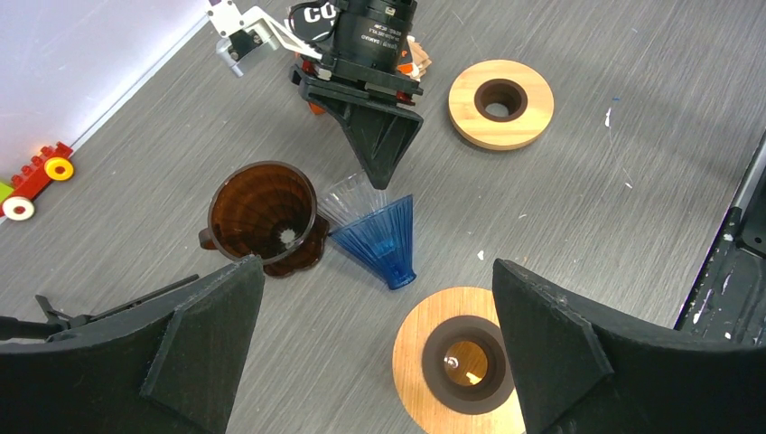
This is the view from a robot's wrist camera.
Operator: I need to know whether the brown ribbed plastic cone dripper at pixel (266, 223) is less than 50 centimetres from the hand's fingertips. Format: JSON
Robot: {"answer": true}
